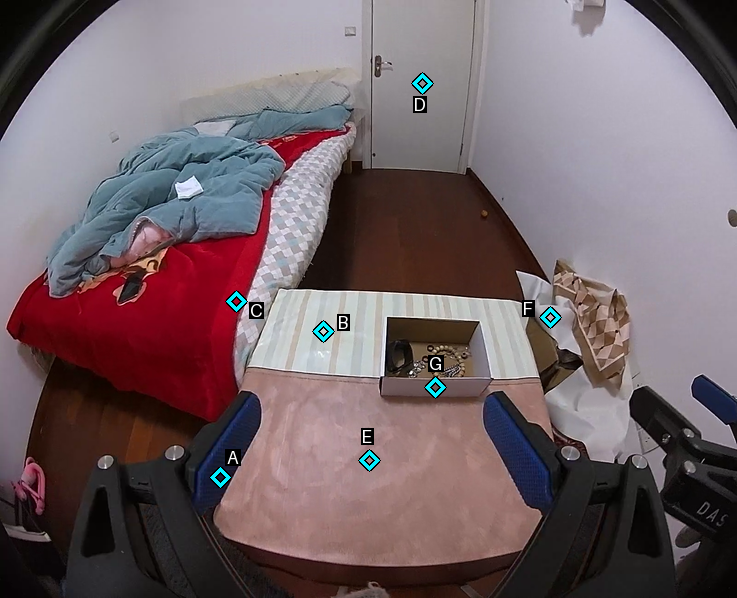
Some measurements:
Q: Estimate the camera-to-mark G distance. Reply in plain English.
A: Around 437 mm.
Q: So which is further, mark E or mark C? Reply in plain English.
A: Mark C is deeper.
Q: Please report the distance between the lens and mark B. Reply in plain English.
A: Somewhere near 561 mm.
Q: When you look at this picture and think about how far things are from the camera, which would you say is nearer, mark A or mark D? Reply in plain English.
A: It looks like mark A is nearer.
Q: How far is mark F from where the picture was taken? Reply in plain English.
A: Estimated at 865 mm.
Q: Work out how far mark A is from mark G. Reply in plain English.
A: My estimate is 403 mm.
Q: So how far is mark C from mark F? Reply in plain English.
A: Estimated: 980 mm.
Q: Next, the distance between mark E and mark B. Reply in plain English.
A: roughly 269 mm
